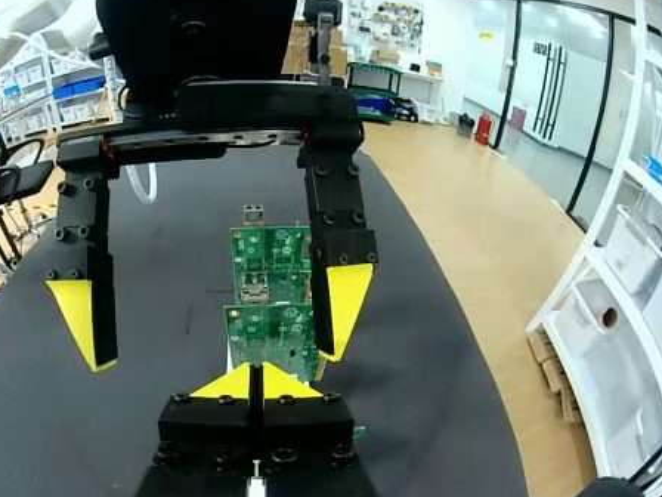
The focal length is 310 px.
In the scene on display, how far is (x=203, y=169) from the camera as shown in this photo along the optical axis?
23.85 inches

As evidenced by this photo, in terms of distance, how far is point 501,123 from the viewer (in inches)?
137.06

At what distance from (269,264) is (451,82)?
15.321 ft

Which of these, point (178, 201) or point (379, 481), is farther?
point (178, 201)

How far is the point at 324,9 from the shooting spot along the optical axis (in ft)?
5.74

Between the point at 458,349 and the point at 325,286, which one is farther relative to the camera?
the point at 458,349

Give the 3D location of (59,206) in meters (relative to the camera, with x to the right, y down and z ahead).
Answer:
(-0.110, -0.019, 0.092)

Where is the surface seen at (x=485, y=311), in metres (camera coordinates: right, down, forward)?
(0.787, 0.302, 1.413)

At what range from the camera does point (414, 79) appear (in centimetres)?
376.1

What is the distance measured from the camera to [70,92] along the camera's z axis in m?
2.67

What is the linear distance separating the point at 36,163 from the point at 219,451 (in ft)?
7.03

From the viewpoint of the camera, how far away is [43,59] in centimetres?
225.0

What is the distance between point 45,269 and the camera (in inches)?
12.72

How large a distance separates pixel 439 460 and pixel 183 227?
465mm

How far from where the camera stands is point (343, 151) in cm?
13.2

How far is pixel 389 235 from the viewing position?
0.50 meters

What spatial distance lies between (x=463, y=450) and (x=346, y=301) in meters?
0.25

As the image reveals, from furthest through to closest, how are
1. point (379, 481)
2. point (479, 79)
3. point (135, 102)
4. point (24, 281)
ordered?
point (479, 79)
point (24, 281)
point (379, 481)
point (135, 102)

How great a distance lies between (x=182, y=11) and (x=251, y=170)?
573 mm

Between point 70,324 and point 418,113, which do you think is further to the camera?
point 418,113

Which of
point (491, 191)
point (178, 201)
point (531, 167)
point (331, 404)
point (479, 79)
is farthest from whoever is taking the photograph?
point (479, 79)

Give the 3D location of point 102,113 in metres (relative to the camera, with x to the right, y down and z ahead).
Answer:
(-2.948, -1.885, 3.073)
